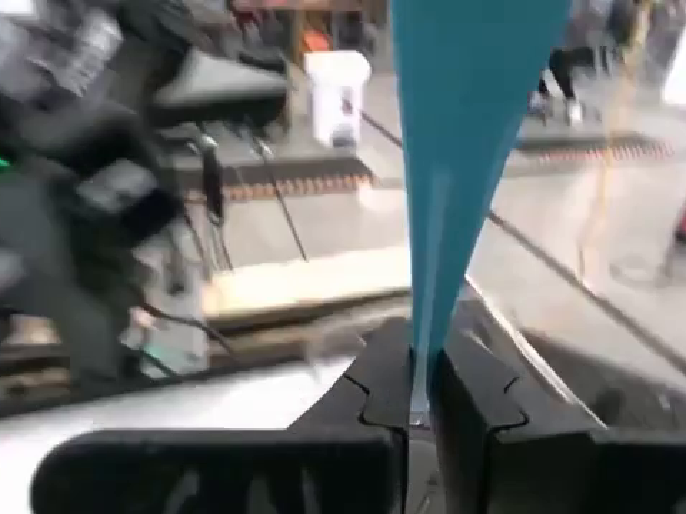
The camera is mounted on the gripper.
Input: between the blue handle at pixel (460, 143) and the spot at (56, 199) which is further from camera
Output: Of the blue handle at pixel (460, 143) and the spot at (56, 199), the one farther from the camera is the spot at (56, 199).
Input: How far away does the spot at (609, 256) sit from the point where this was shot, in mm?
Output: The spot at (609, 256) lies at roughly 2267 mm from the camera.
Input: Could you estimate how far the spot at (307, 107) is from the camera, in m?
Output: The spot at (307, 107) is at a depth of 3.635 m.
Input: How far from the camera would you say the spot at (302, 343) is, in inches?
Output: The distance between the lens and the spot at (302, 343) is 18.1 in.
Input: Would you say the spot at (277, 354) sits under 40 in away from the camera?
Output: Yes
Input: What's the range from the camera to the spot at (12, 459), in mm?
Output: Measured from the camera, the spot at (12, 459) is 362 mm away.
